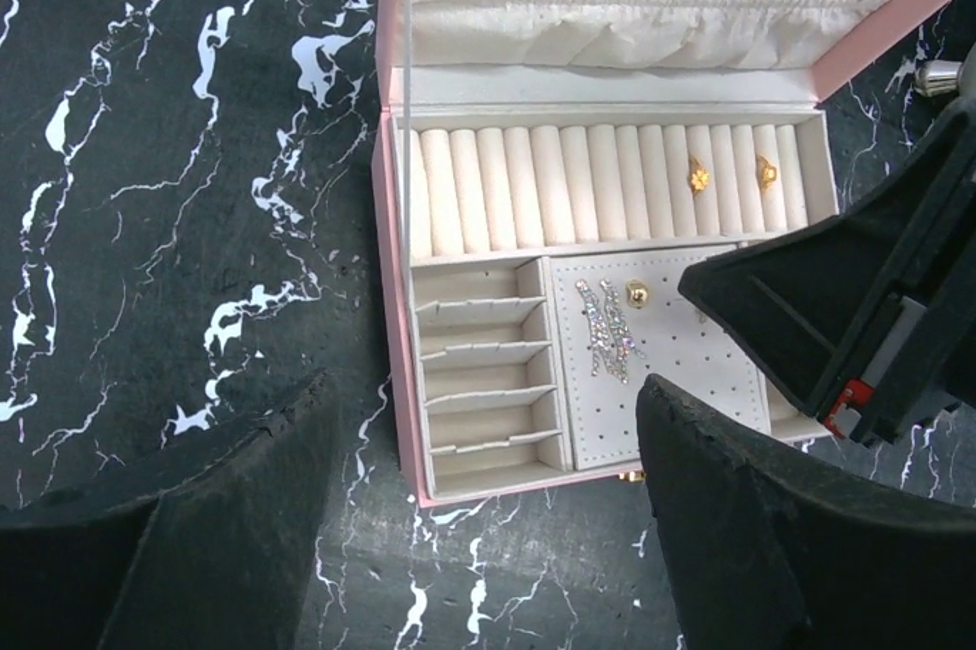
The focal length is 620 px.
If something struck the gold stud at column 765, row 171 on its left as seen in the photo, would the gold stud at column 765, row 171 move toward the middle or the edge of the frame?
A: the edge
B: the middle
A

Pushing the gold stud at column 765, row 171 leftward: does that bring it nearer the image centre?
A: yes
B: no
A

